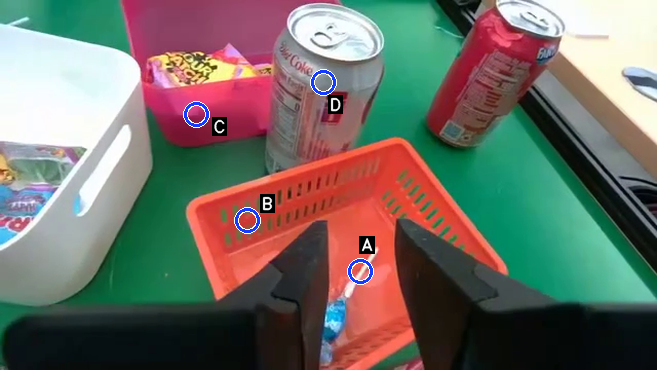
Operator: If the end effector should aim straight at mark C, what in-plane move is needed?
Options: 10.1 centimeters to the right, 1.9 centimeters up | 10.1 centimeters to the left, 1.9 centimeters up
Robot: 10.1 centimeters to the left, 1.9 centimeters up
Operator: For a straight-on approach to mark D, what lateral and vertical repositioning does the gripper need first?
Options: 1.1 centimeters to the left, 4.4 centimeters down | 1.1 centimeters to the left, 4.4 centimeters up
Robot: 1.1 centimeters to the left, 4.4 centimeters up
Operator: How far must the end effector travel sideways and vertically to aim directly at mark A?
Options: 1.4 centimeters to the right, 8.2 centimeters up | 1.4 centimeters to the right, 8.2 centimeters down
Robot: 1.4 centimeters to the right, 8.2 centimeters down
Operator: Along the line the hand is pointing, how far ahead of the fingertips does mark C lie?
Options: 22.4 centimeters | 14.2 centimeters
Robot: 14.2 centimeters
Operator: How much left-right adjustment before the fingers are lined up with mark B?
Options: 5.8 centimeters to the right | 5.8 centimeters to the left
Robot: 5.8 centimeters to the left
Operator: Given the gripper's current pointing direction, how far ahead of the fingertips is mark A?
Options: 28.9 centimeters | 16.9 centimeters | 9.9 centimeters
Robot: 9.9 centimeters
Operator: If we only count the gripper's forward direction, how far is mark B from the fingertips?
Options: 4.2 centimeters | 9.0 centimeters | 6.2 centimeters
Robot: 9.0 centimeters
